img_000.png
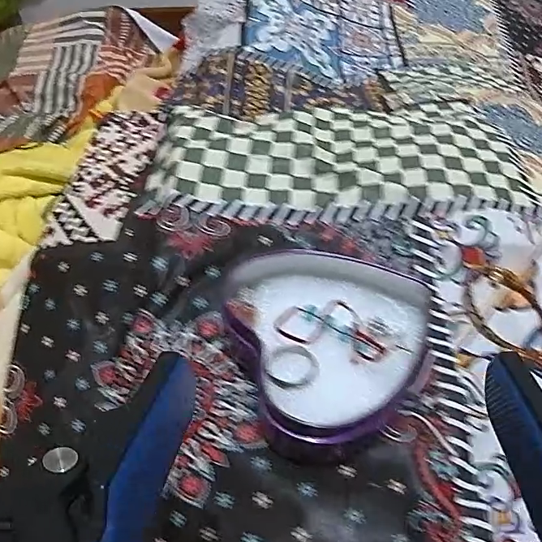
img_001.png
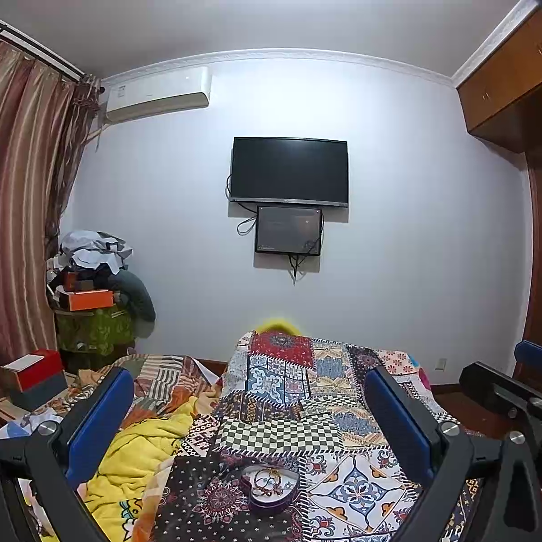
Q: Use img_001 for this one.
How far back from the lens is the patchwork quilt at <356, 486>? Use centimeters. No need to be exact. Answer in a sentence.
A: The estimated depth of the patchwork quilt at <356, 486> from the camera is 38 cm.
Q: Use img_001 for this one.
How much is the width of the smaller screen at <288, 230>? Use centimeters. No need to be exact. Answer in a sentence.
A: The smaller screen at <288, 230> is roughly 39 cm across.
